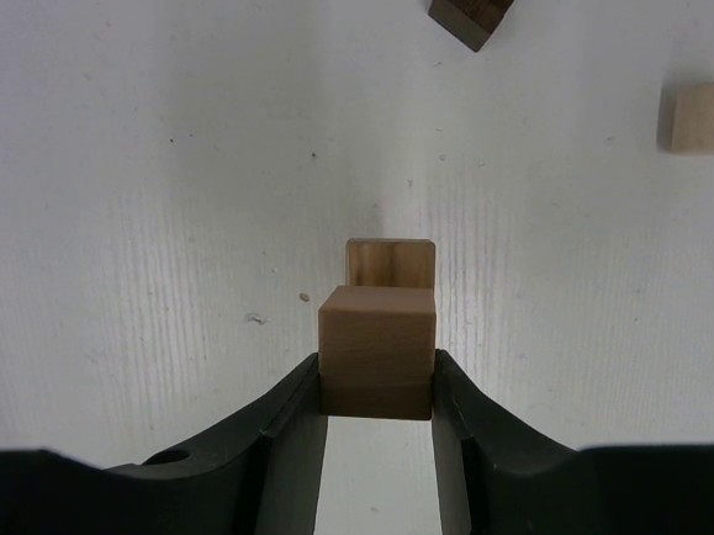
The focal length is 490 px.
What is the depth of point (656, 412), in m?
0.276
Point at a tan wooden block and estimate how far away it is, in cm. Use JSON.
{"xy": [377, 347], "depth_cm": 13.0}
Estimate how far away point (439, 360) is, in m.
0.133
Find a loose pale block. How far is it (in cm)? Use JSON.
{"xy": [709, 117], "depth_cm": 21.8}
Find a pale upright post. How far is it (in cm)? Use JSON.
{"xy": [389, 261], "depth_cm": 16.0}
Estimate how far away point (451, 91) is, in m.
0.234
